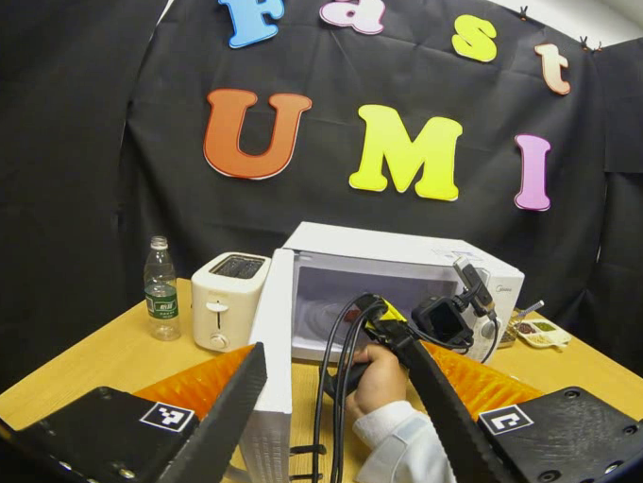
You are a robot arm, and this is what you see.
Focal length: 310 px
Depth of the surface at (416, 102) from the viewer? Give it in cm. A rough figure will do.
77cm, roughly.
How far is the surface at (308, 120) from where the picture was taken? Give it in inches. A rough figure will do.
The depth is 31in.
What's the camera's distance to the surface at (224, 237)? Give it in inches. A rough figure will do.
Its depth is about 32in.
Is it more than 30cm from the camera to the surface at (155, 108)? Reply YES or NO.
YES
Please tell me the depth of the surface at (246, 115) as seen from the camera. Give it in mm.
Estimated at 762mm.
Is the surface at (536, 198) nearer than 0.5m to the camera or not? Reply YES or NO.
NO
